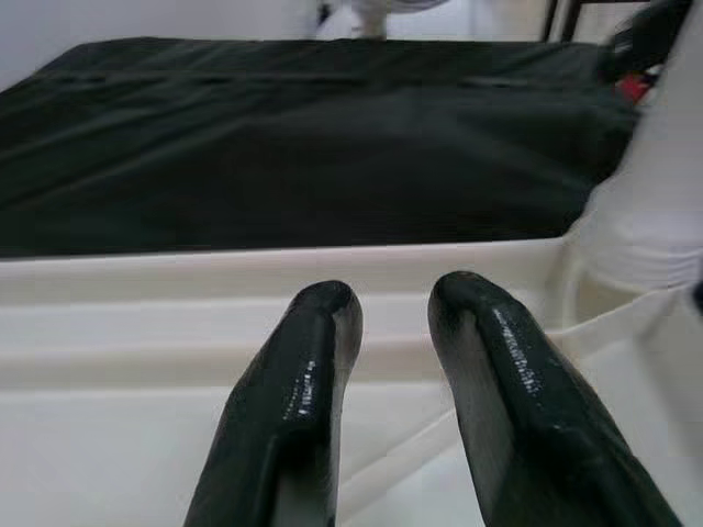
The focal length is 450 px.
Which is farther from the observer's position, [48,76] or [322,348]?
[48,76]

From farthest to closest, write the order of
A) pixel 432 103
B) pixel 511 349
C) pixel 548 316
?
pixel 432 103 → pixel 548 316 → pixel 511 349

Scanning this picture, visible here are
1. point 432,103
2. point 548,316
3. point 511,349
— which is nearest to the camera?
point 511,349

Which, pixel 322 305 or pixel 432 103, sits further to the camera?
pixel 432 103

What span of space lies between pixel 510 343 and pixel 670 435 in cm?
13.2

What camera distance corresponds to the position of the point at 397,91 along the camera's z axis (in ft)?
1.26

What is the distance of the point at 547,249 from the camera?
20.7 centimetres

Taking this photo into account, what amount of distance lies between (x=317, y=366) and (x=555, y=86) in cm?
40.2

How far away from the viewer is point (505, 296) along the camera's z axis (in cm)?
7.8

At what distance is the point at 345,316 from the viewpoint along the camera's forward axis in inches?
3.30

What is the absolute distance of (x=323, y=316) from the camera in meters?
0.08

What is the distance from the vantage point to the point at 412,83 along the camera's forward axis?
0.40m

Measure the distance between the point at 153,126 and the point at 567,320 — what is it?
0.36 meters

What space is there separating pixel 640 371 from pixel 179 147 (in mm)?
336

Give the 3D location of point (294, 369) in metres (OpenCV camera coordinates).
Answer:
(-0.009, 0.015, 0.064)

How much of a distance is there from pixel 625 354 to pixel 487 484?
139 mm

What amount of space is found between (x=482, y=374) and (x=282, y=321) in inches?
1.38

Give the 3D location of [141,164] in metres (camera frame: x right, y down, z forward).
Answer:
(-0.164, -0.078, 0.335)

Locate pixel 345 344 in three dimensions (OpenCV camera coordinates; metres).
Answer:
(-0.002, 0.014, 0.080)

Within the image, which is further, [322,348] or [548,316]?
[548,316]

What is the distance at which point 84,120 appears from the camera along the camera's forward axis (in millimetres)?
399

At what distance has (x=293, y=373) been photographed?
0.207 ft

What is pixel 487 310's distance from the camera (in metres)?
0.07
